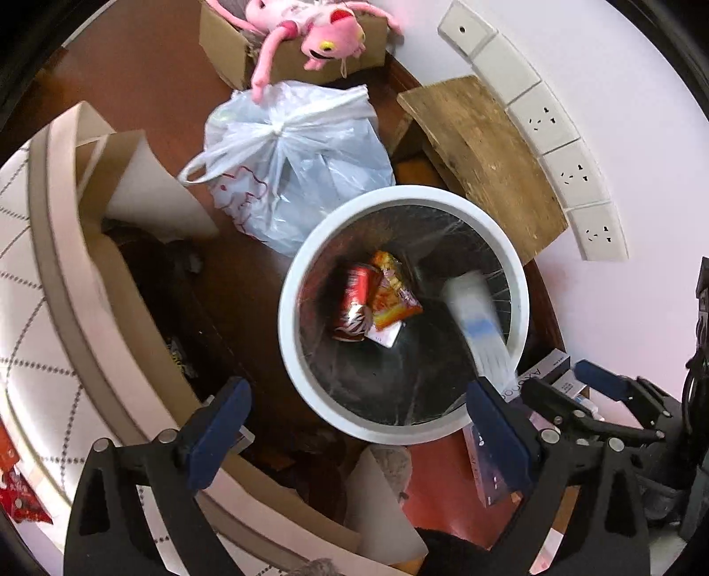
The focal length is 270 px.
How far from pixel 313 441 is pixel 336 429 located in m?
0.057

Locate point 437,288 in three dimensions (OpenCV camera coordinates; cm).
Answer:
(12.5, -1.9, 41.2)

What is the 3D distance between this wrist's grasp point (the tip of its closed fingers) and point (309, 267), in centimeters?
11.7

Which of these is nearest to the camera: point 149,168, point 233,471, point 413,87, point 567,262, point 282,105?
point 233,471

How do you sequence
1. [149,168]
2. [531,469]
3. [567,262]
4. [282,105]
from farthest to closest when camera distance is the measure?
[567,262] → [282,105] → [149,168] → [531,469]

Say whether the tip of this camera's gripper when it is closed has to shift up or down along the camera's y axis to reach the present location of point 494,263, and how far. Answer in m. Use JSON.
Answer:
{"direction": "up", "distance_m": 0.075}

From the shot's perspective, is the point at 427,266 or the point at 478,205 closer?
the point at 478,205

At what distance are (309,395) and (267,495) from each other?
0.112m

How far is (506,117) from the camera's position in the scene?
11.42 inches

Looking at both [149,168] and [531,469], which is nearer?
[531,469]

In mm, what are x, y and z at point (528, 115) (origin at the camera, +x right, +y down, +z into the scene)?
(240, -259, 257)

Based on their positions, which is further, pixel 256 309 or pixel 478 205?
pixel 256 309

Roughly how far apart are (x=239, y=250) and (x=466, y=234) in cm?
39.1

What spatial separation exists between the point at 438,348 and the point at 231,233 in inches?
16.21

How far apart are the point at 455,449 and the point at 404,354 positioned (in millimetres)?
360

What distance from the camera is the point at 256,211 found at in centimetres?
38.3

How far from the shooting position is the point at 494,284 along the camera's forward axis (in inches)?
10.98

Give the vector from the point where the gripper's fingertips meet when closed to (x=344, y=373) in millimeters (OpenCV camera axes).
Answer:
(-16, 56, 201)

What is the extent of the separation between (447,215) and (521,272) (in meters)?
0.097

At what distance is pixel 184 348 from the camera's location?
412 mm

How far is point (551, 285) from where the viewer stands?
0.445 m

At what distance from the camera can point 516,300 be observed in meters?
0.254

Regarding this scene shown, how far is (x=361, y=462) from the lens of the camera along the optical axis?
1.558 feet

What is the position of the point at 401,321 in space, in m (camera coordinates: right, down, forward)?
(0.075, 0.034, 0.458)

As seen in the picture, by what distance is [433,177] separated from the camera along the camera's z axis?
0.488m

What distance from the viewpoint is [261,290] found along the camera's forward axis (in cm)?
47.8

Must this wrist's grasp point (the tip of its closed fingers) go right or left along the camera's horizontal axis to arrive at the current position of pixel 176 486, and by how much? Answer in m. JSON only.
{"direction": "left", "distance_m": 0.044}
